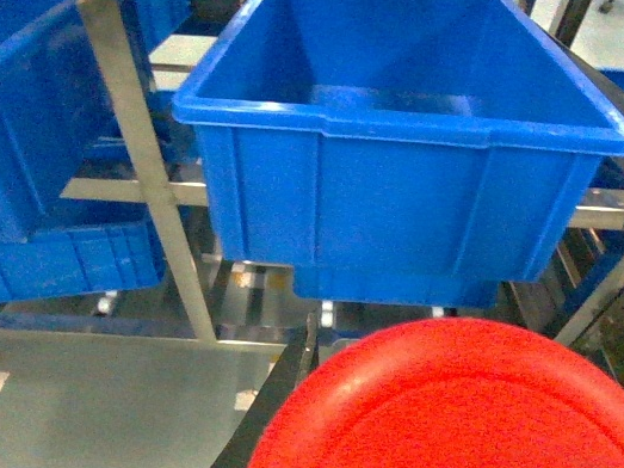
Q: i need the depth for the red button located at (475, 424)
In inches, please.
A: 3.2 inches
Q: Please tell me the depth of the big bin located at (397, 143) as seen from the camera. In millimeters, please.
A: 362 millimeters
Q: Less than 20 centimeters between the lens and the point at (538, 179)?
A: no
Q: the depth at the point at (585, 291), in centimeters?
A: 77.0 centimeters
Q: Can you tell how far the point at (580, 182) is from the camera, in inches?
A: 15.0 inches
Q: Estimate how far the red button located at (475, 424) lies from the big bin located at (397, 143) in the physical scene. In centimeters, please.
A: 30.2 centimeters
